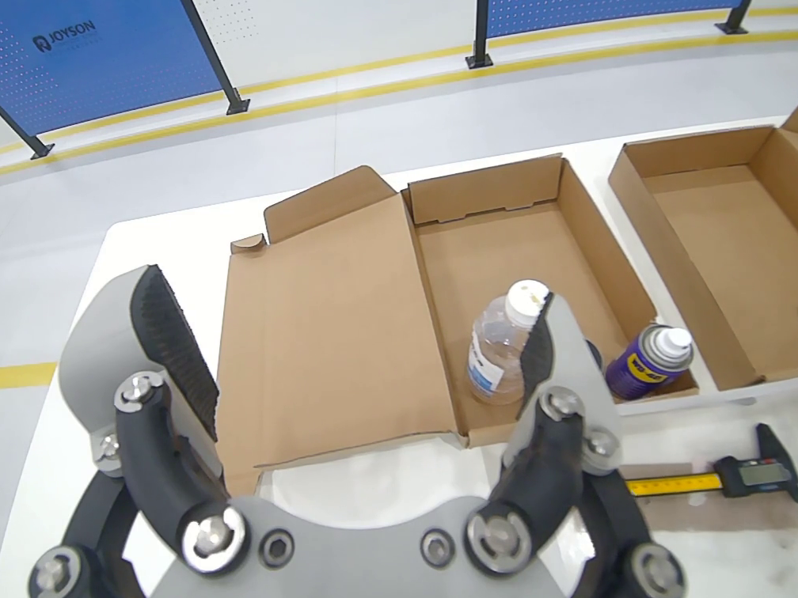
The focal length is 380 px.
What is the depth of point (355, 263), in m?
0.472
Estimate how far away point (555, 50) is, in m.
2.140
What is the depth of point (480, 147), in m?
1.808
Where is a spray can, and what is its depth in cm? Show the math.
Location: (648, 362)
Endpoints: (631, 343), (671, 382)
Size in pixels = sqrt((671 - 631)^2 + (382 - 343)^2) = 56 px
Physical size ≈ 4.6 cm
Depth = focal length * physical size / size in pixels = 380 * 4.6 / 56 = 31.2 cm
